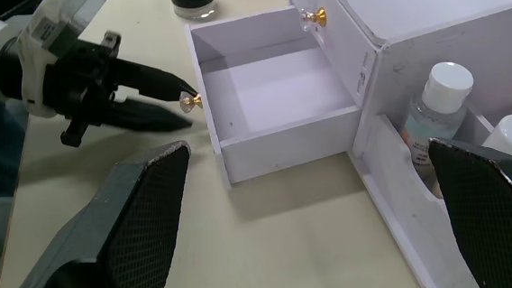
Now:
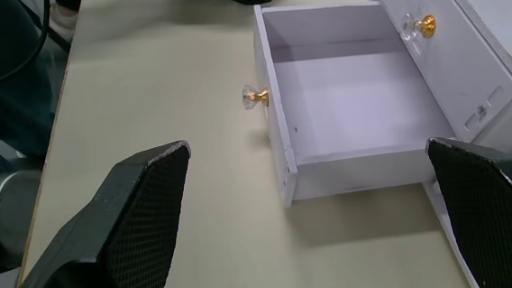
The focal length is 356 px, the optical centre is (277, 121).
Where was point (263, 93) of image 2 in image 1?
[197, 97]
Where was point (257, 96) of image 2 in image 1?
[192, 100]
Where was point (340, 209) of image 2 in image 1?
[275, 184]
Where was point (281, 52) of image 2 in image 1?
[217, 62]
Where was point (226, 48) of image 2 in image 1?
[171, 67]
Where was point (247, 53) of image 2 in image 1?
[190, 68]
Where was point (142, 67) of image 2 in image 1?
hidden
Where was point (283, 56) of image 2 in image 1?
[219, 65]
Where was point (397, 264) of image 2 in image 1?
[327, 221]
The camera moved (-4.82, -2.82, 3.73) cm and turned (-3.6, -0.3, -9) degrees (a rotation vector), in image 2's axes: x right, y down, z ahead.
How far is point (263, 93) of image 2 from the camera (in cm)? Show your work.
Match in image 1: (197, 97)
Lens distortion: small
Corrected for the turn = (197, 97) rotated by (3.6, 0.3, 9) degrees = (205, 62)
Disparity in x = 205 - 263 = -58 px
Pixels from centre = 205 - 277 = -72 px
Depth = (focal length × move right - pixels from centre × move ahead) / disparity = (356 × (-4.82) - (-72) × 3.73) / (-58) = (-1715.92 - (-268.56)) / (-58) = -1447.36 / (-58) = 25.0 cm
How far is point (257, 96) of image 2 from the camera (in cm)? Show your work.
Match in image 1: (192, 100)
Lens distortion: small
Corrected for the turn = (192, 100) rotated by (3.6, 0.3, 9) degrees = (199, 65)
Disparity in x = 199 - 257 = -58 px
Pixels from centre = 199 - 277 = -78 px
Depth = (focal length × move right - pixels from centre × move ahead) / disparity = (356 × (-4.82) - (-78) × 3.73) / (-58) = (-1715.92 - (-290.94)) / (-58) = -1424.98 / (-58) = 24.6 cm
